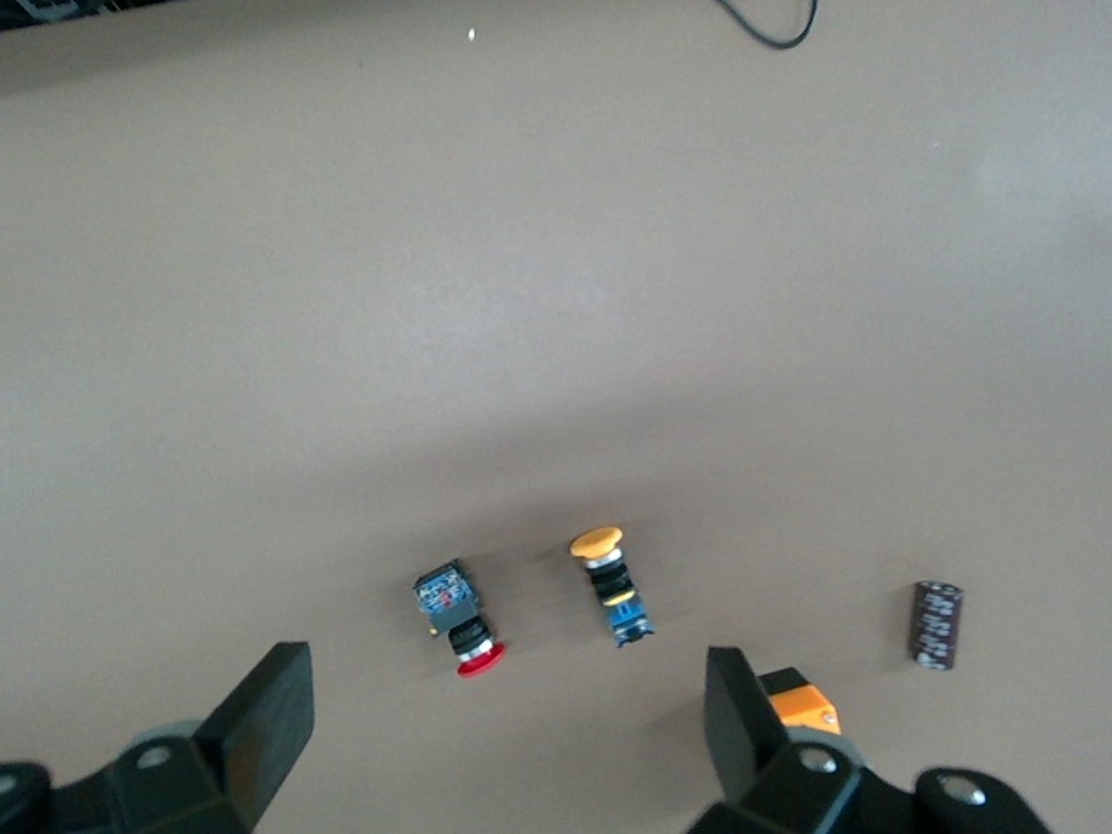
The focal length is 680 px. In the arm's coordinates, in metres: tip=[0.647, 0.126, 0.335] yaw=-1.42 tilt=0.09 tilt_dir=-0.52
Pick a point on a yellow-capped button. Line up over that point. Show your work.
Yellow-capped button: at (593, 546)
Going straight down, the gripper lands at: (515, 480)
Gap right in the picture ≈ 0.055 m
Gap up in the picture ≈ -0.045 m
Picture right, in the arm's axes = (cos(yaw), sin(yaw)) = (cos(-1.42), sin(-1.42)) = (0.150, -0.989)
Picture up, in the arm's axes = (-sin(yaw), cos(yaw)) = (0.989, 0.150)
Move = gap right × picture right + gap up × picture up = 0.055 × (0.150, -0.989) + (-0.045) × (0.989, 0.150) = (-0.036, -0.061) m
Goal = tip + move = (0.647, 0.126) + (-0.036, -0.061) = (0.611, 0.065) m
Distance to move = √((-0.036)² + (-0.061)²) = 0.071 m
Already lined up (within 0.02 m)? 0.071 ≥ 0.02, so no
